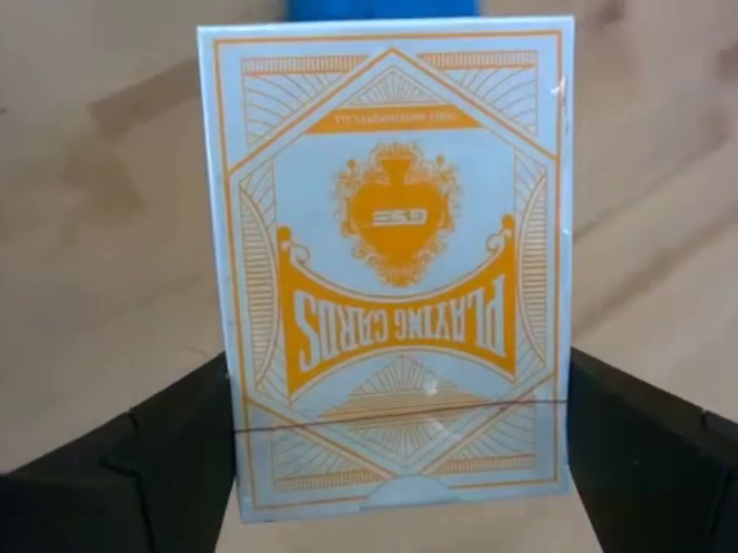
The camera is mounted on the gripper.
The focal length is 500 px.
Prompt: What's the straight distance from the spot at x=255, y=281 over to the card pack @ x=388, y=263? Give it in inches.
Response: 0.9 in

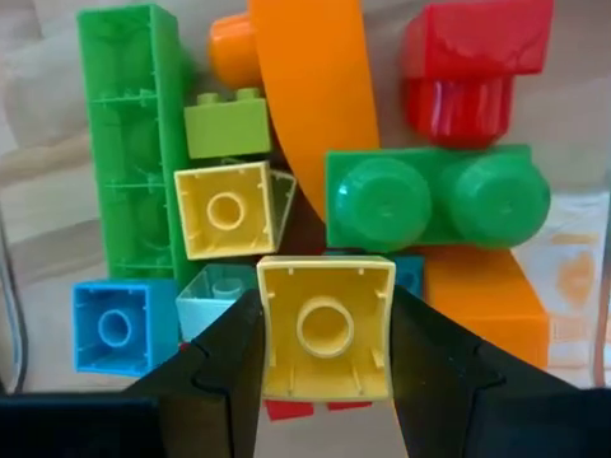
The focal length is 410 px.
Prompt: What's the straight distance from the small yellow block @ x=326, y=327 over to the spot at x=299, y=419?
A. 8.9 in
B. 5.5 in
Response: B

